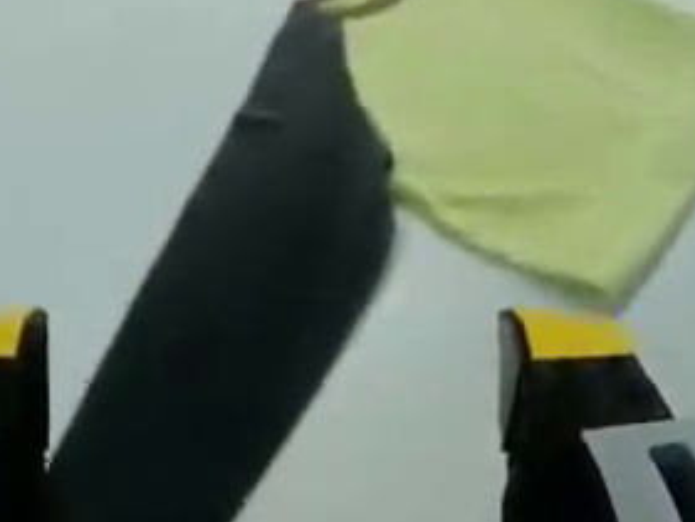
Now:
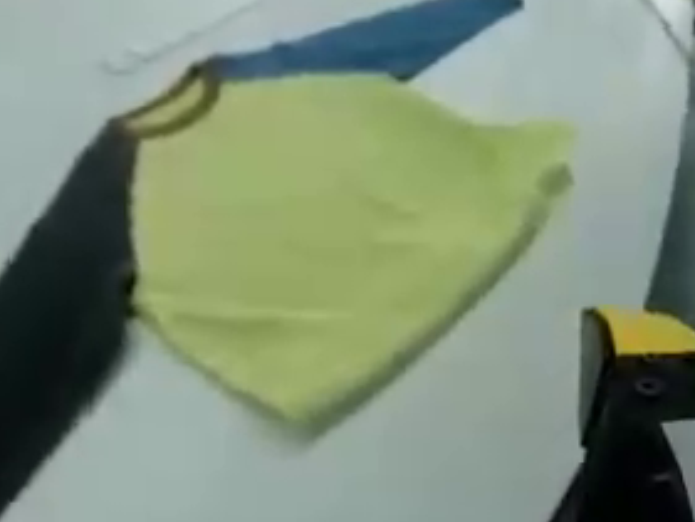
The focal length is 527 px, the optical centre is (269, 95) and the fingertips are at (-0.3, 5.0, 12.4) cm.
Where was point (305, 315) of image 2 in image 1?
[576, 188]
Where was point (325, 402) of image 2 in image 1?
[625, 272]
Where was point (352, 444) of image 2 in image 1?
[657, 309]
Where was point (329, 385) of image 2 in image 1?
[628, 256]
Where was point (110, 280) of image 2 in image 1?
[361, 164]
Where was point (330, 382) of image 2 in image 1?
[627, 252]
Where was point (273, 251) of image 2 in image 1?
[525, 124]
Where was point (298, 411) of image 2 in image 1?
[609, 283]
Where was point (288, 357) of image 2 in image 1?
[578, 229]
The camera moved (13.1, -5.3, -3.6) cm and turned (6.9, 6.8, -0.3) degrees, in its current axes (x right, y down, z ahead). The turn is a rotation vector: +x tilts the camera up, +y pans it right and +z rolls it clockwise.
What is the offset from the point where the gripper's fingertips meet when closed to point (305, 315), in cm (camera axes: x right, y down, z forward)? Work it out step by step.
Same point in image 1: (576, 188)
Lens distortion: too large to triangulate
Depth ≈ 32.5 cm
Right of the camera ≈ 2.4 cm
Down from the camera ≈ 14.5 cm
From the fingertips = (right, down, depth) − fingertips = (2.4, 14.5, 32.5) − (-0.3, 5.0, 12.4) = (2.7, 9.5, 20.1) cm
Would the fingertips close on that exact spot? no
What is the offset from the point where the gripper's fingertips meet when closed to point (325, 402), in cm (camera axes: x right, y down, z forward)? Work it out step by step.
Same point in image 1: (625, 272)
Lens distortion: too large to triangulate
Depth ≈ 26.5 cm
Right of the camera ≈ 3.2 cm
Down from the camera ≈ 17.7 cm
From the fingertips = (right, down, depth) − fingertips = (3.2, 17.7, 26.5) − (-0.3, 5.0, 12.4) = (3.5, 12.7, 14.1) cm
Would the fingertips close on that exact spot? no
